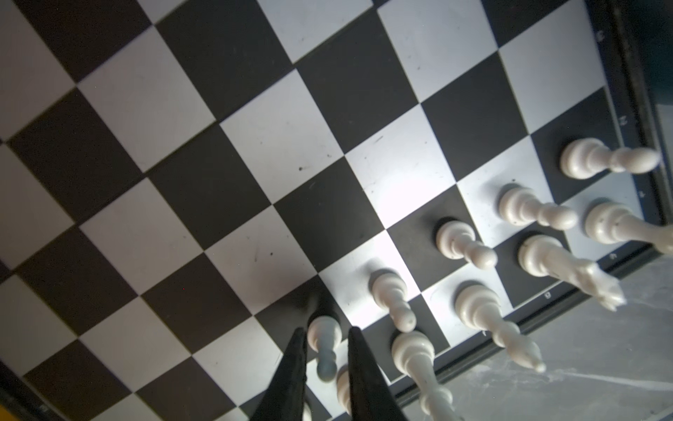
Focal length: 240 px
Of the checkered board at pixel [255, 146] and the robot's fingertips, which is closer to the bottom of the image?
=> the robot's fingertips
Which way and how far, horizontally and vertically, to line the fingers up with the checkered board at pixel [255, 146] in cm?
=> 2.8 centimeters to the left, then 6.6 centimeters up
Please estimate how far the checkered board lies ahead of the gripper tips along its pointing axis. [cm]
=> 3.3 centimeters
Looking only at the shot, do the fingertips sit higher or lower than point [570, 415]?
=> higher
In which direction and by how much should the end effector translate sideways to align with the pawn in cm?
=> 0.2 centimeters to the left
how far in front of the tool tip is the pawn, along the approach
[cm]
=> 0.7 centimeters
